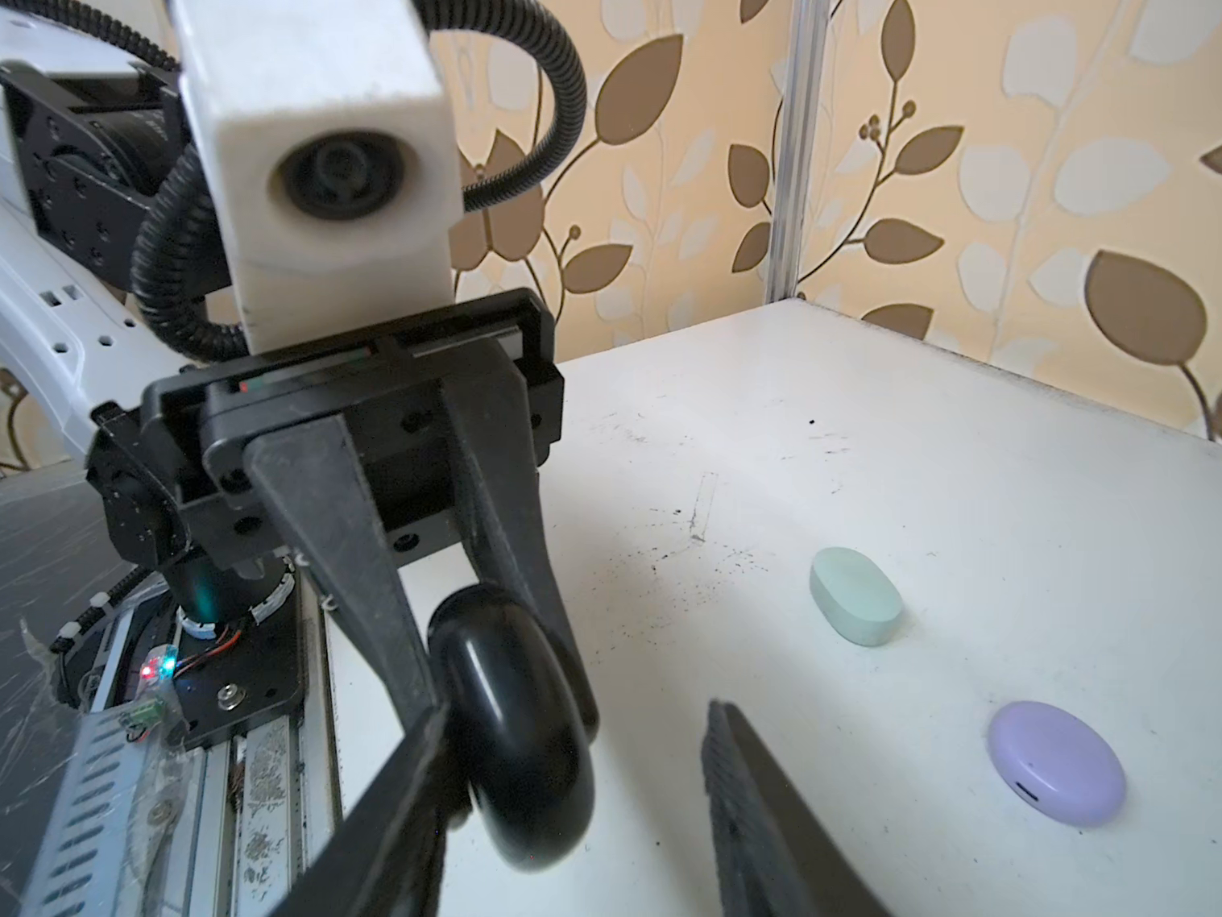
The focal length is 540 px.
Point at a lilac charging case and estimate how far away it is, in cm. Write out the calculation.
Position in the image: (1052, 755)
Opposite edges: (1029, 803), (1083, 723)
Span in the image = √((1083 - 1029)² + (803 - 723)²) = 97 px
Real span ≈ 4.6 cm
Distance = focal length × real span / span in the image = 540 × 4.6 / 97 = 25.6 cm
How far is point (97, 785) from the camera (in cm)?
28.2
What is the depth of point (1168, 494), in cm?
41.8
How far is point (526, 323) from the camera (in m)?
0.160
